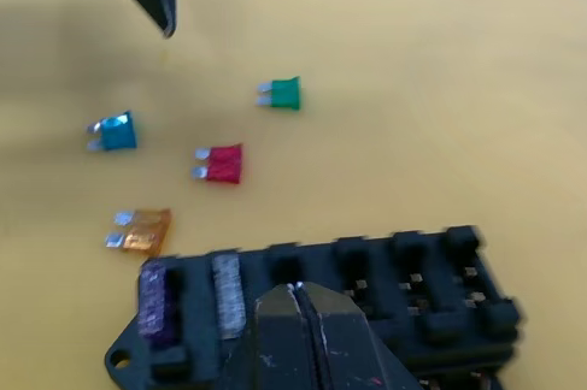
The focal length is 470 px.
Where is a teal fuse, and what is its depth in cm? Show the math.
Location: (275, 93)
Opposite edges: (259, 93), (299, 93)
Apparent size = 299 - 259 = 40 px
Actual size ~ 1.9 cm
Distance from the camera = focal length * actual size / apparent size = 470 * 1.9 / 40 = 22.3 cm
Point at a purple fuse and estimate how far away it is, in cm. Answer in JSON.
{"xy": [154, 300], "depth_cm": 12.4}
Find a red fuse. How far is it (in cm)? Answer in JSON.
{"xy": [224, 159], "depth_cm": 19.1}
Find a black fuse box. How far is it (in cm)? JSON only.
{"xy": [428, 296], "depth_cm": 13.0}
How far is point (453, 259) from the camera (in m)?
0.135
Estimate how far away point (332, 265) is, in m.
0.133
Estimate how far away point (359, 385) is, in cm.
6.3
